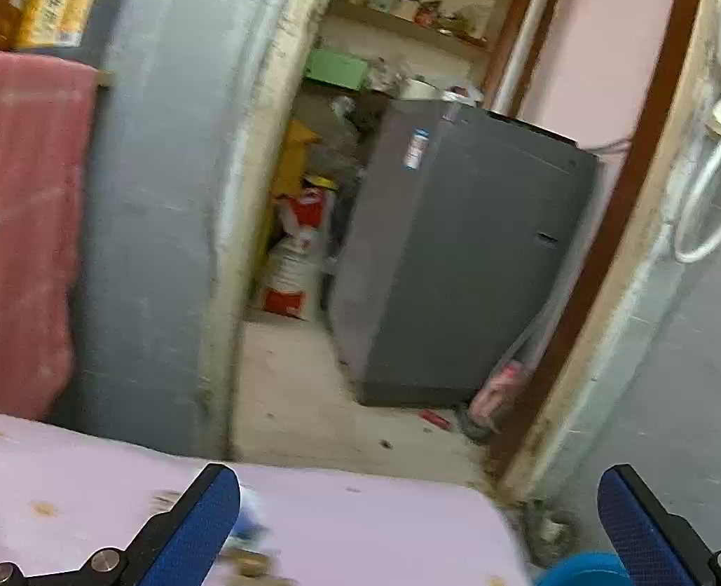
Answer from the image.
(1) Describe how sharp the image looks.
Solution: Somewhat blurry, especially the foreground
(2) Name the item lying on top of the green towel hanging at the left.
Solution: The hanging towel is pinkish red, not green, and nothing clearly lies on it
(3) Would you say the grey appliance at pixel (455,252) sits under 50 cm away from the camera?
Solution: No
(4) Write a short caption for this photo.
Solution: View through a doorway into a cluttered storage room
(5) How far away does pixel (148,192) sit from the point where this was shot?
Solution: 53.7 cm
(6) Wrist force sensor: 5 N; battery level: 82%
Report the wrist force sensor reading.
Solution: The wrist force sensor reads 5 N.
